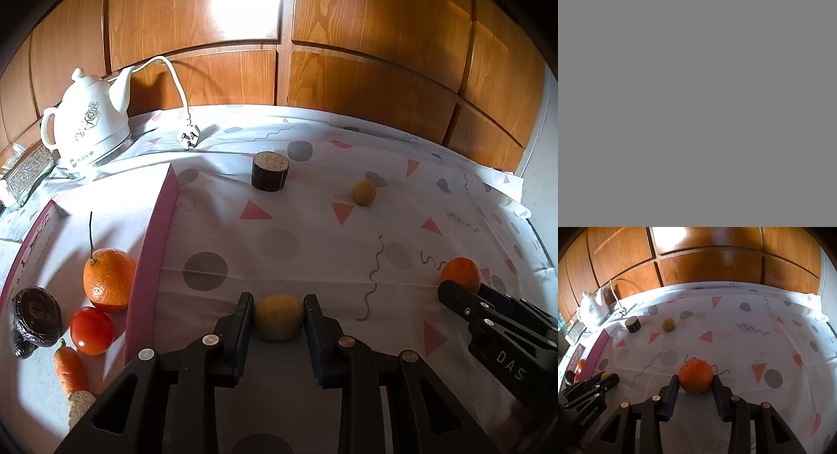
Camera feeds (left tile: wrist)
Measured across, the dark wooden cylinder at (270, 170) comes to 3.4 centimetres.
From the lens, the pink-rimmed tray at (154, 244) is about 12.2 centimetres away.
